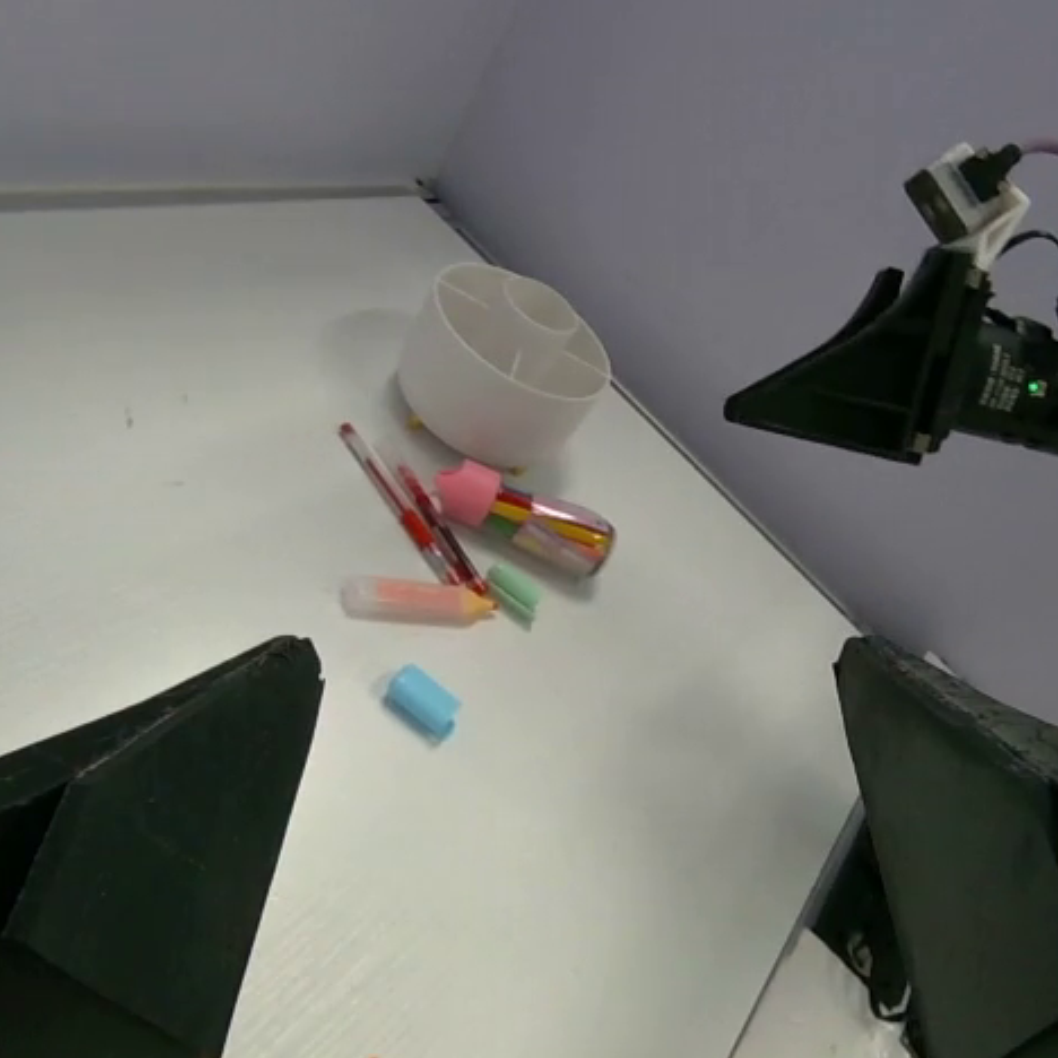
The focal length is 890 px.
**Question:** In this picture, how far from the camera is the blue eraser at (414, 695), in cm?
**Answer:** 50

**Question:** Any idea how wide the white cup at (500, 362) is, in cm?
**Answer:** 14

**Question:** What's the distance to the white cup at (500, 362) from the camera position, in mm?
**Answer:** 657

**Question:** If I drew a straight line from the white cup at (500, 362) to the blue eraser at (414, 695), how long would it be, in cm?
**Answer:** 27

